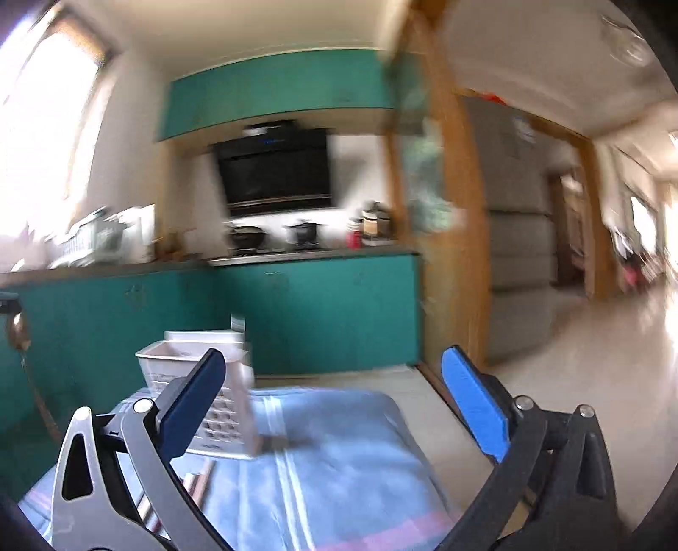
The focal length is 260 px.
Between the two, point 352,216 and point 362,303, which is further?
point 352,216

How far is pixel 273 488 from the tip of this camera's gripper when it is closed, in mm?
242

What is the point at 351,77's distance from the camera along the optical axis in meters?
1.504

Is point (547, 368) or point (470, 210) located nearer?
point (470, 210)

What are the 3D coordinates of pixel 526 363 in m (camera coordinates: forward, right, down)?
(1.304, 1.254, 0.576)

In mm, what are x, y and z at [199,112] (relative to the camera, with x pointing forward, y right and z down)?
(1486, -1025, -1229)

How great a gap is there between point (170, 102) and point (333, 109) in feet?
4.514

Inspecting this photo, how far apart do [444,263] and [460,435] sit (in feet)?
2.619

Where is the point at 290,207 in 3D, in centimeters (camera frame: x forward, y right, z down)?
(193.7, -34.1, -51.6)

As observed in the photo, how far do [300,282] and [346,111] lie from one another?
4.014ft

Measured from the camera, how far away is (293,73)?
1.495 m

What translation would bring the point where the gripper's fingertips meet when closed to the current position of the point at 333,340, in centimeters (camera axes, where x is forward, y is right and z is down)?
(140.4, -1.4, 35.7)

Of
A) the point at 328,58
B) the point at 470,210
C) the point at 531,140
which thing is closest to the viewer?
the point at 470,210

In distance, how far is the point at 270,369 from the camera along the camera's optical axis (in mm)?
1533

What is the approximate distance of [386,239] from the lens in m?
1.915

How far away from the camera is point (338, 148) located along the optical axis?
1985 millimetres

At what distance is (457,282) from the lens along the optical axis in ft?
3.443

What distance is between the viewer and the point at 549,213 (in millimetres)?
1398

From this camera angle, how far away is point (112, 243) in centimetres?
71.7

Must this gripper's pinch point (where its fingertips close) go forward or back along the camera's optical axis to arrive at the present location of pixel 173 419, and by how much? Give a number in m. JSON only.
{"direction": "back", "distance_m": 0.066}

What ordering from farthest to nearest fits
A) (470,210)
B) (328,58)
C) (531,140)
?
1. (328,58)
2. (531,140)
3. (470,210)

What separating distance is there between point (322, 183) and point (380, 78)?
0.945m

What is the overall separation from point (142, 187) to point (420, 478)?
2040 mm

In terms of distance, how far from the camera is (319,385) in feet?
4.706

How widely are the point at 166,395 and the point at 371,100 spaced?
195.1 cm

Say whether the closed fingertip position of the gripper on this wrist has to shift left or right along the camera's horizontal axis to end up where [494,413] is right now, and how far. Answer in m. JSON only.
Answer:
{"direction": "right", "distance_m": 0.049}

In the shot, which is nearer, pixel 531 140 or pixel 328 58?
pixel 531 140
